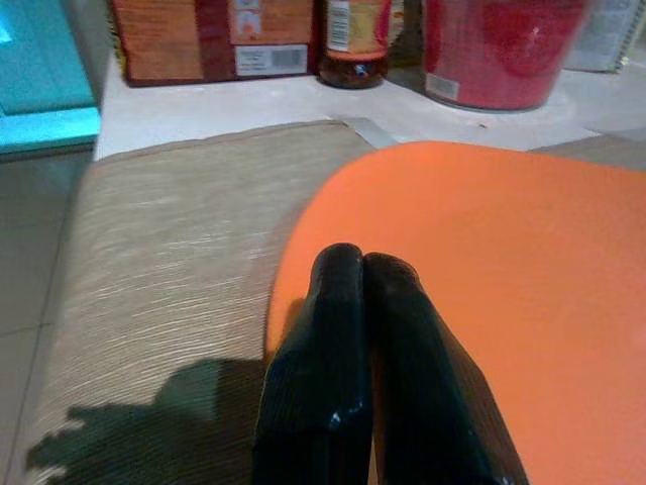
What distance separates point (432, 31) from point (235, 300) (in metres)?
0.266

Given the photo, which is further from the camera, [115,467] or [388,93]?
[388,93]

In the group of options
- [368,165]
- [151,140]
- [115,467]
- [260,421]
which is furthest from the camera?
[151,140]

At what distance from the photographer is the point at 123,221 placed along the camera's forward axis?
0.190 meters

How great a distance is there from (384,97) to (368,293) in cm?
29.3

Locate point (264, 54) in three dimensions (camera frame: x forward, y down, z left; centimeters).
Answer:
(35.9, -16.4, 5.5)

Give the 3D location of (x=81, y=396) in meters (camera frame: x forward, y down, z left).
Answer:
(0.121, 0.047, 0.074)

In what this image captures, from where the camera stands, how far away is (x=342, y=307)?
7.4cm

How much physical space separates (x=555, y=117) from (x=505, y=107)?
0.126 feet

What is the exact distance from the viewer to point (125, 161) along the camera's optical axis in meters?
0.237

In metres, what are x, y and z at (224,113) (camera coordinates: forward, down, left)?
(0.308, -0.096, 0.077)

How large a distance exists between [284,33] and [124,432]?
33.6cm

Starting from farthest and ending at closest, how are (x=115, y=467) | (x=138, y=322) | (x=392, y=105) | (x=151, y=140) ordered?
(x=392, y=105)
(x=151, y=140)
(x=138, y=322)
(x=115, y=467)

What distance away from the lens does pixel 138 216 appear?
7.60 inches

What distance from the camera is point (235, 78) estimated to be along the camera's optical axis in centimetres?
36.6

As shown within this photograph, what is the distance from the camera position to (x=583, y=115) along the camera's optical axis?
31.4 centimetres

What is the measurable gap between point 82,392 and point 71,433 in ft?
0.041

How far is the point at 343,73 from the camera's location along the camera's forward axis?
1.142ft

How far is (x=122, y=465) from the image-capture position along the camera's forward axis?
0.348 feet

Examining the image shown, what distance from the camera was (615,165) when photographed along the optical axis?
241 mm

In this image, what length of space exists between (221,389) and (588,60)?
1.482 ft

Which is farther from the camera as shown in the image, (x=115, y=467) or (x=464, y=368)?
(x=115, y=467)

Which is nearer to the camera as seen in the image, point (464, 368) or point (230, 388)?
point (464, 368)
